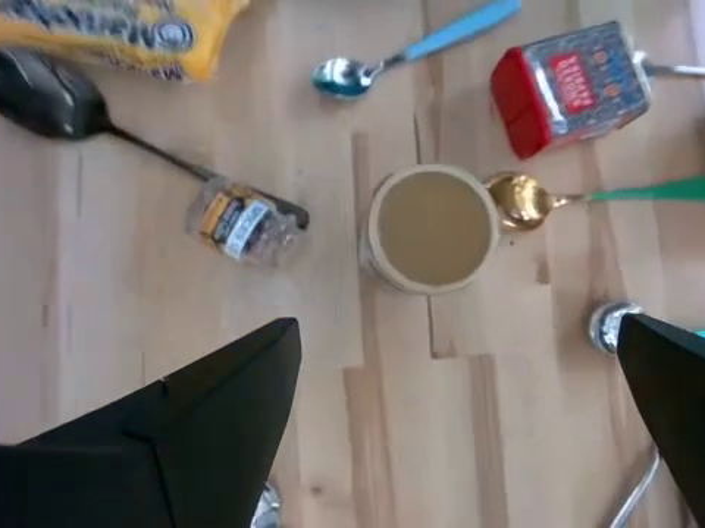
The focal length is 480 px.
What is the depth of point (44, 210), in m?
0.28
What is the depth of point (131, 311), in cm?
28.7
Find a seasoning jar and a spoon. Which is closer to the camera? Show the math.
Seasoning jar: at (237, 220), depth: about 26.5 cm
Spoon: at (344, 75), depth: about 30.8 cm
Comparison: 26.5 < 30.8
Answer: seasoning jar
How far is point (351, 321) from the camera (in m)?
0.31
